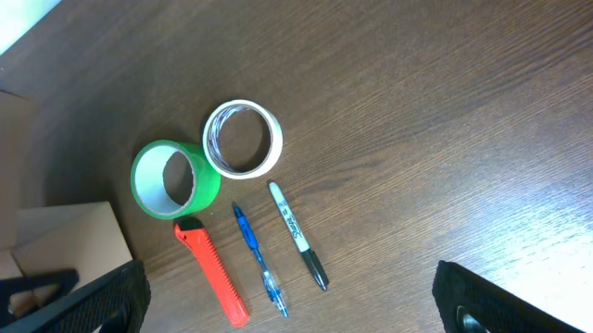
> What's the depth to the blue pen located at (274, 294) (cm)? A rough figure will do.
I'd say 35 cm.
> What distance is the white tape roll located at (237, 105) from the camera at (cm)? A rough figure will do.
About 35 cm from the camera.
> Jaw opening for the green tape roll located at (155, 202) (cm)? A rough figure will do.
Close to 10 cm.
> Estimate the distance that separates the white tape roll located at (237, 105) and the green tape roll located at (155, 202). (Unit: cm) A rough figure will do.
About 15 cm, straight-line.
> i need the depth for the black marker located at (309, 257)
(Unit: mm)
341 mm, roughly.
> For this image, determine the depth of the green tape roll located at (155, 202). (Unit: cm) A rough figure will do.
36 cm.
